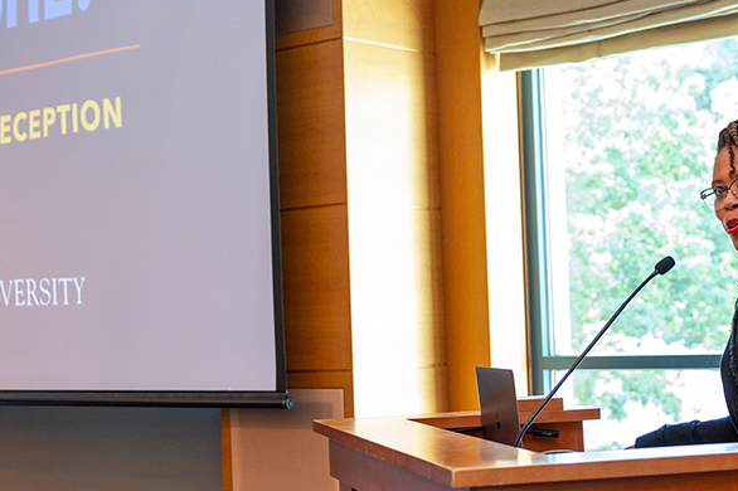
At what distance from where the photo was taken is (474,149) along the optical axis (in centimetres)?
417

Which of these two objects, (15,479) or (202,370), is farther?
(15,479)

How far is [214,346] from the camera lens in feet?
13.1

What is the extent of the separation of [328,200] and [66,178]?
107cm

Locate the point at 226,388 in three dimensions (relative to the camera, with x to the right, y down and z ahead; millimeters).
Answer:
(-459, 459, 3955)

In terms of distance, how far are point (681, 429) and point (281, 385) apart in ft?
5.72

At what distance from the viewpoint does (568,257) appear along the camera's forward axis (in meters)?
4.29

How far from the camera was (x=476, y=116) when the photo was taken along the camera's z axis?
4.17 meters

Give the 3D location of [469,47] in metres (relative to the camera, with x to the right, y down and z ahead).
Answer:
(0.34, -0.68, 4.19)

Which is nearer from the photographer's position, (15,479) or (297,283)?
(297,283)

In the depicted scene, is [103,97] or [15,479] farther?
[15,479]

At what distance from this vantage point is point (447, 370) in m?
4.22

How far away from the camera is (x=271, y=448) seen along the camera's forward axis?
4.05 metres

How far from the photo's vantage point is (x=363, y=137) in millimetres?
3975

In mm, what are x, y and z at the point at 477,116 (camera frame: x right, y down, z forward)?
(371, -439, 4171)

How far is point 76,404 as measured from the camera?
430cm

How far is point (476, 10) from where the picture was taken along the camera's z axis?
418 cm

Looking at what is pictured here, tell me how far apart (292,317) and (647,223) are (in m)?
1.22

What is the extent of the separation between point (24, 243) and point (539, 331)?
1.91 m

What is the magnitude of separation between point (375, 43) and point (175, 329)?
1.15m

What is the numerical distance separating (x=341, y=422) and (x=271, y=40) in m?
1.79
